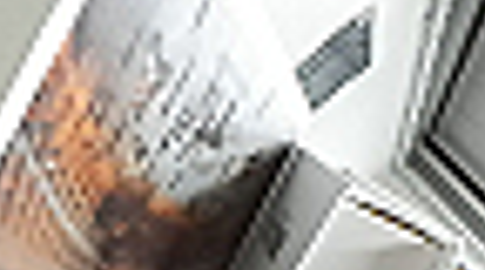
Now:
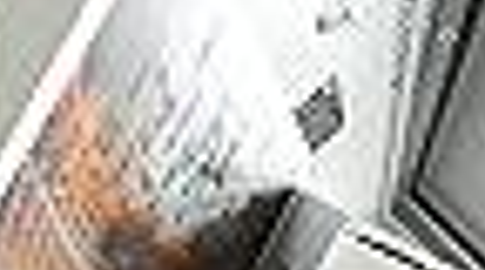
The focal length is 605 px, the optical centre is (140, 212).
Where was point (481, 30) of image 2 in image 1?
out of view
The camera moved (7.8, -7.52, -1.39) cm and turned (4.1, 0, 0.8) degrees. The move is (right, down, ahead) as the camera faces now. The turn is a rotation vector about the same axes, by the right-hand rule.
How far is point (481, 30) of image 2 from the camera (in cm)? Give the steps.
Match in image 1: out of view, so can't triangulate
Depth by eye ≈ 220.5 cm
